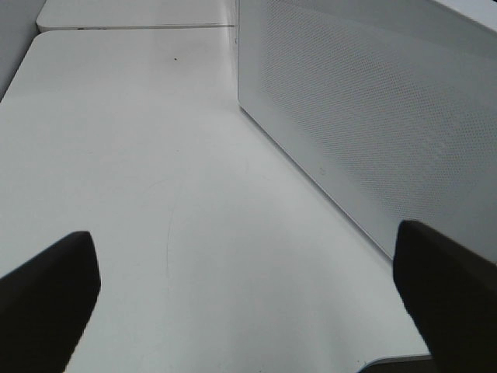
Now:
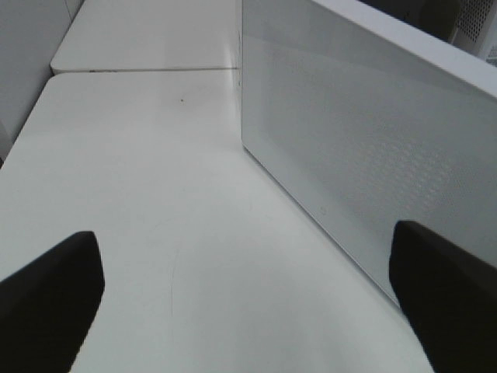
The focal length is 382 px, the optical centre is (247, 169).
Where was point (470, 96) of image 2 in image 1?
[487, 44]
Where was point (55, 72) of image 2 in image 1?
[41, 30]
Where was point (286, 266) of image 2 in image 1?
[284, 228]
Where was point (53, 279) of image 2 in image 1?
on the gripper
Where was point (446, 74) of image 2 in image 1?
[463, 19]
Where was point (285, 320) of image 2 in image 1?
[283, 281]
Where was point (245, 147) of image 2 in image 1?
[242, 108]
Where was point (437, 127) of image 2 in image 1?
[449, 80]
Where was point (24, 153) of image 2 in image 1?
[12, 114]
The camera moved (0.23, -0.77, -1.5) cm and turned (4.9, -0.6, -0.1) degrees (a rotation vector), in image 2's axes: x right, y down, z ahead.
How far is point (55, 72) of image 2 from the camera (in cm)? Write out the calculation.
Match in image 1: (41, 30)
Lens distortion: small
With the camera's turn undone = (41, 30) rotated by (-4.9, 0.6, 0.1) degrees = (52, 66)
Parallax in y = 66 - 72 = -6 px, too small to triangulate
Depth by eye: about 74.2 cm
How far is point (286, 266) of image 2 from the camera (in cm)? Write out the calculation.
Match in image 1: (284, 228)
Lens distortion: small
With the camera's turn undone = (284, 228) rotated by (-4.9, 0.6, 0.1) degrees = (289, 262)
Parallax in y = 262 - 266 = -4 px, too small to triangulate
Depth by eye: about 44.1 cm
